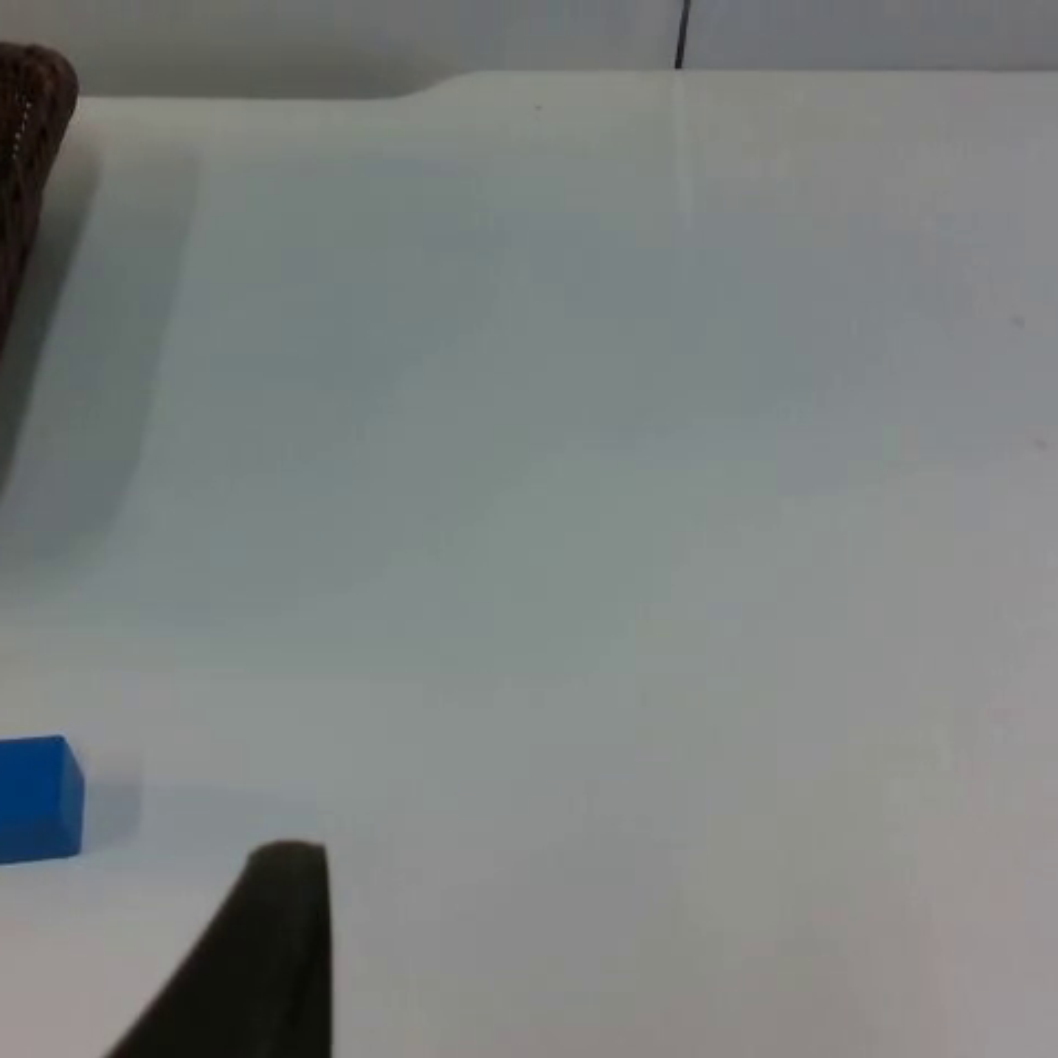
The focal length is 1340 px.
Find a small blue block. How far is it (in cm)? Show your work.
Position in the image: (25, 780)
Endpoints: (25, 738), (25, 859)
Size in pixels = 859 - 738 = 121 px
True size ~ 3.8 cm
Distance from the camera = focal length * true size / size in pixels = 1340 * 3.8 / 121 = 42.1 cm
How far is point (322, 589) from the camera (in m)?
0.501
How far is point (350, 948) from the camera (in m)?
0.410
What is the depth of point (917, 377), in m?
0.562
